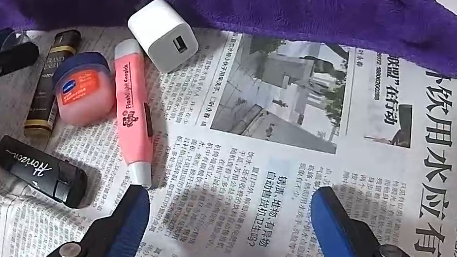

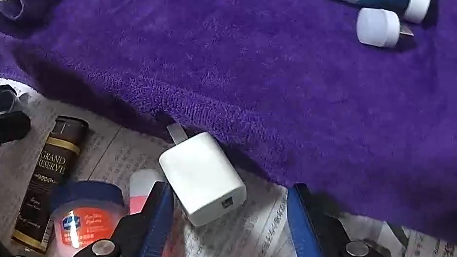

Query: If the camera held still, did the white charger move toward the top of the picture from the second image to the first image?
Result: yes
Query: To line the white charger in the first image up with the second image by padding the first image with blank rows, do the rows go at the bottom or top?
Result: top
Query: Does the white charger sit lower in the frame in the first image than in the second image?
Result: no
